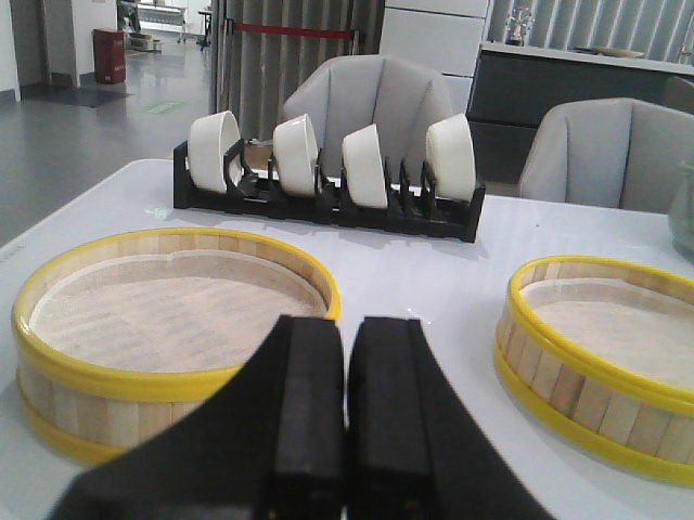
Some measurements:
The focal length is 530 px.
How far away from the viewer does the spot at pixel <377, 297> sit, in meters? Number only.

0.542

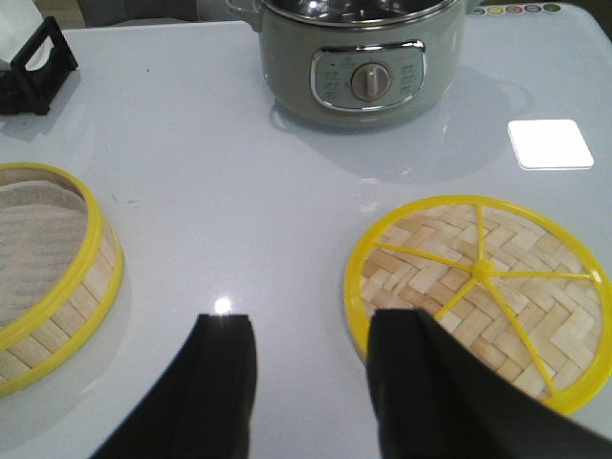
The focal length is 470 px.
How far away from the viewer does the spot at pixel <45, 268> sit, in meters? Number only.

0.428

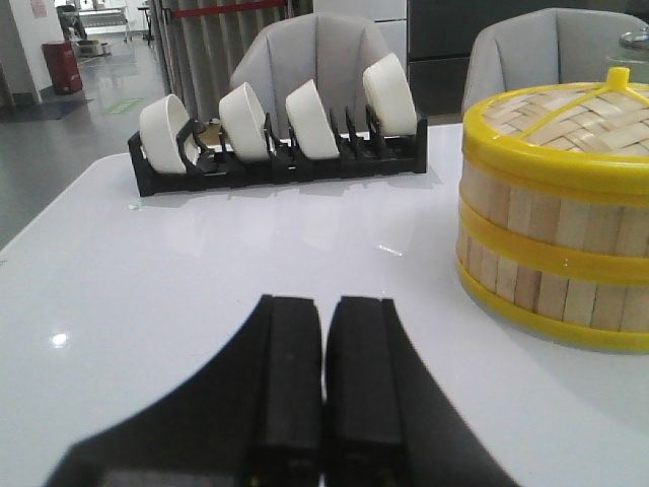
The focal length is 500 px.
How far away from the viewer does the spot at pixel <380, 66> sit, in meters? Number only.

0.687

